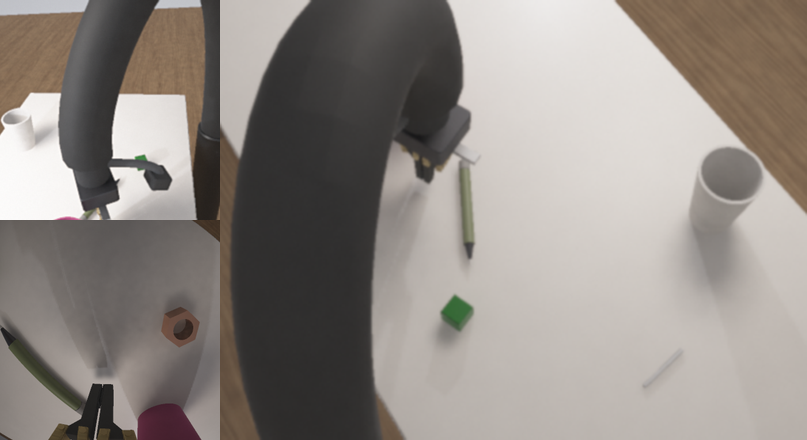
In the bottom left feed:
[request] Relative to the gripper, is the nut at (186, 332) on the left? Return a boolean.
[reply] False
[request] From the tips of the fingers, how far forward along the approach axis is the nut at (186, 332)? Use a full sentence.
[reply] Along the tool axis, the nut at (186, 332) sits beyond the tool tip by 0.9 cm.
